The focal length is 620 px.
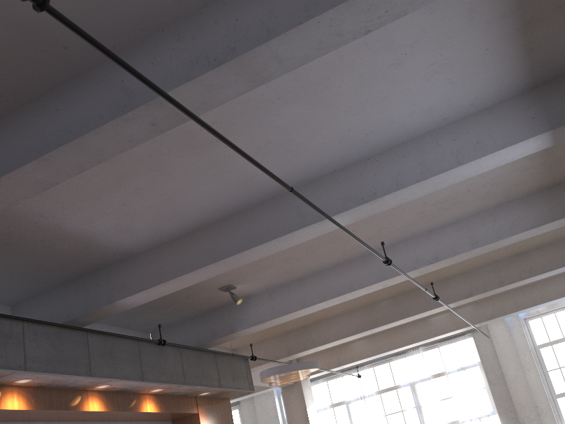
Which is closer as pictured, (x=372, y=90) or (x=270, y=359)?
(x=372, y=90)

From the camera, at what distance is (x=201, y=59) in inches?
165

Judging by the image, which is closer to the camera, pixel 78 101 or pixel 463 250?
pixel 78 101

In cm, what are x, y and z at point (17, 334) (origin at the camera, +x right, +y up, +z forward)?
(-294, -137, 700)

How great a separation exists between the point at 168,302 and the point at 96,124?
18.3 ft

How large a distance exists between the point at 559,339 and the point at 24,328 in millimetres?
13537

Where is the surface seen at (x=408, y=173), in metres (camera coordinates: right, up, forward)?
(1.31, 0.40, 6.42)

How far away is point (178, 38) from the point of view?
435 centimetres

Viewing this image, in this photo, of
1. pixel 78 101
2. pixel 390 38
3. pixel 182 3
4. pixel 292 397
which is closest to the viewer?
pixel 182 3

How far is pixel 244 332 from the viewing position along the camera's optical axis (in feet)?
33.6

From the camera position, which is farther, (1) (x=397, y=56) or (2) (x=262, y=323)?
(2) (x=262, y=323)

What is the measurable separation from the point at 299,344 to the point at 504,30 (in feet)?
28.8

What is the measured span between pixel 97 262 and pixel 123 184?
6.33ft

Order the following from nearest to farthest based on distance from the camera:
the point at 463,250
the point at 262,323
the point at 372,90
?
the point at 372,90
the point at 463,250
the point at 262,323

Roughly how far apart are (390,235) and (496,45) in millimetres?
4045

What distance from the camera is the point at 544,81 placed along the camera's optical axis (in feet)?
19.7

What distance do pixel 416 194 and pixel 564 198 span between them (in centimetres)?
308

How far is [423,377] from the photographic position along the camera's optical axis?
16.8m

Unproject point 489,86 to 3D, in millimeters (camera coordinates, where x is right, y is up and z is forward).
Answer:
(1981, 1205, 5901)

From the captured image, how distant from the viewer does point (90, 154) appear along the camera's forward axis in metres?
4.72

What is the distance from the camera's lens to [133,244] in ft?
24.5

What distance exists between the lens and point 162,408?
375 inches

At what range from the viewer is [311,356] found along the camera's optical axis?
15.5 metres
